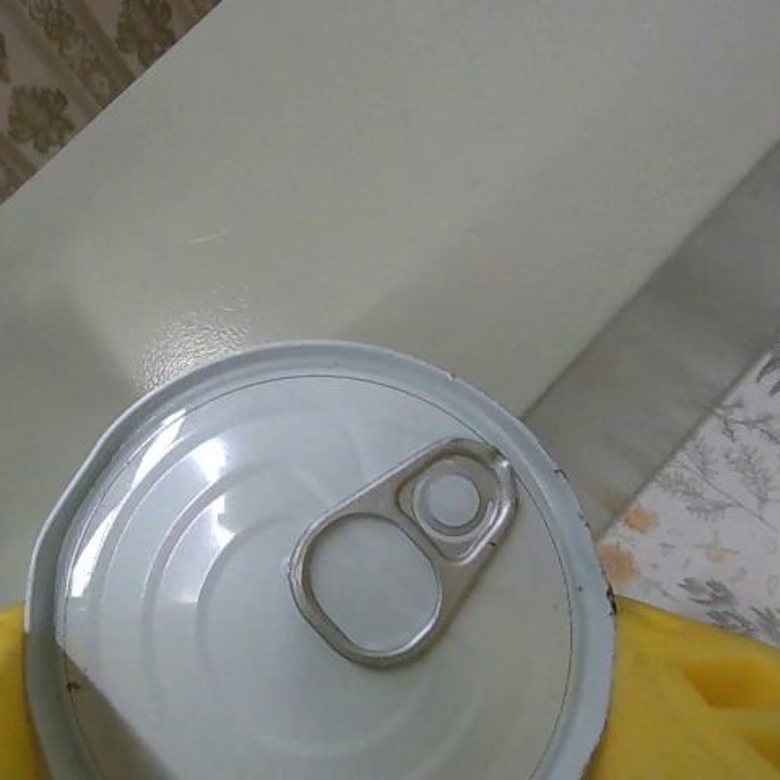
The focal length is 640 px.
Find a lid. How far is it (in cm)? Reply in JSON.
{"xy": [314, 567], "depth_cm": 8.1}
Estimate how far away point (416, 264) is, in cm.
17.3
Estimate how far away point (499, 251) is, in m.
0.17
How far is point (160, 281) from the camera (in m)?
0.20
